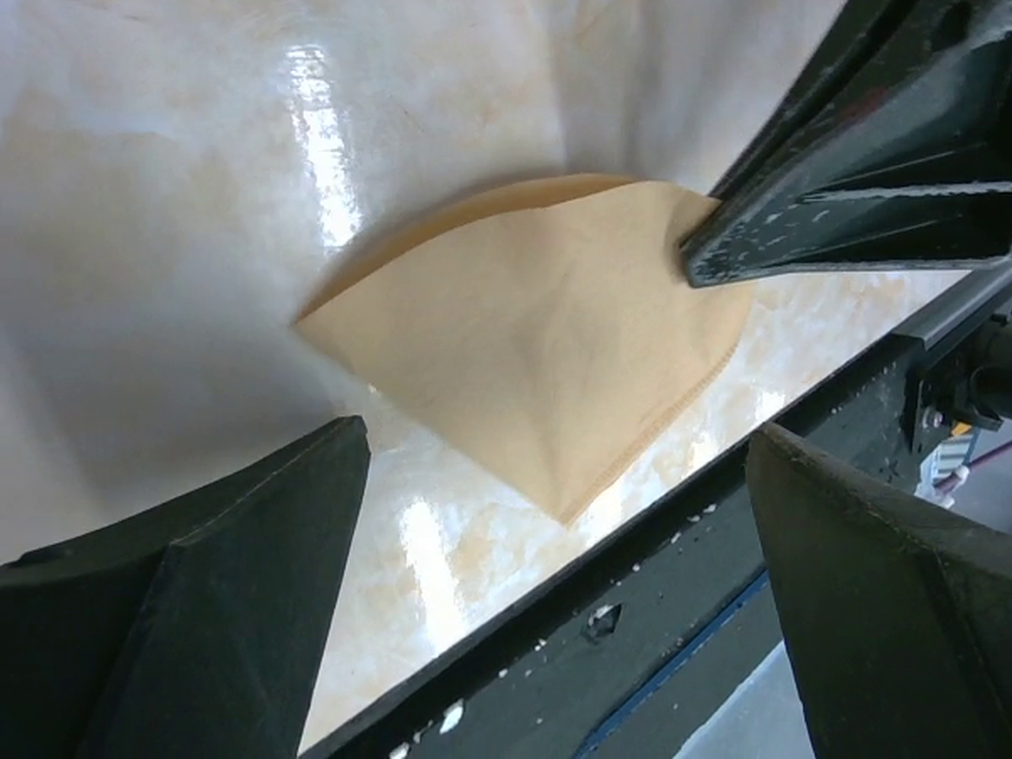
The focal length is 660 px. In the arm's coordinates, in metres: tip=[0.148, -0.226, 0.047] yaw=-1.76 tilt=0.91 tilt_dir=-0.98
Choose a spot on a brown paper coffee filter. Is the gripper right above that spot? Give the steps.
Brown paper coffee filter: at (533, 324)
Going straight down, the gripper lands at: (474, 405)
Gap right in the picture ≈ 0.014 m
Gap up in the picture ≈ 0.021 m
Picture right, in the arm's axes = (cos(yaw), sin(yaw)) = (cos(-1.76), sin(-1.76)) = (-0.188, -0.982)
Picture up, in the arm's axes = (-sin(yaw), cos(yaw)) = (0.982, -0.188)
Move = gap right * picture right + gap up * picture up = 0.014 * (-0.188, -0.982) + 0.021 * (0.982, -0.188) = (0.018, -0.018) m
Target = tip + move = (0.148, -0.226) + (0.018, -0.018) = (0.166, -0.244) m
Distance to move = sqrt(0.018^2 + (-0.018)^2) = 0.025 m
Lined up (within 0.02 m)? 0.025 >= 0.02, so no
